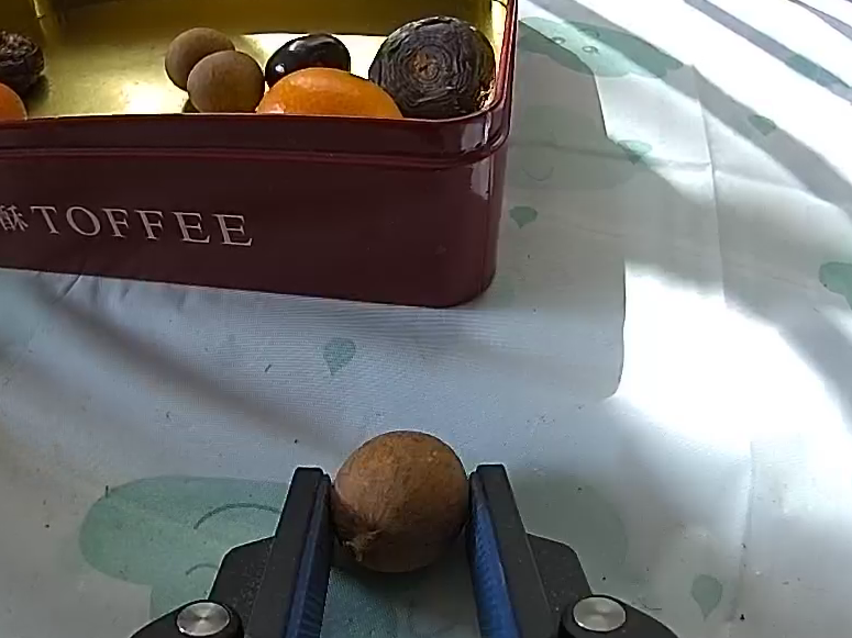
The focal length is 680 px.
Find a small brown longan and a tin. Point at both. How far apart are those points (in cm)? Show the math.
Small brown longan: pixel (398, 500), depth: about 10.7 cm
Tin: pixel (183, 231), depth: about 15.3 cm
Gap across the image: about 7.1 cm
Depth gap = 15.3 - 10.7 = 4.6 cm
Total distance = sqrt(gap across the image^2 + depth gap^2) = sqrt(7.1^2 + 4.6^2) = 8.5 cm
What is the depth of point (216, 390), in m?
0.147
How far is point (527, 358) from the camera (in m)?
0.151
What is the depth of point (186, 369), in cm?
15.1
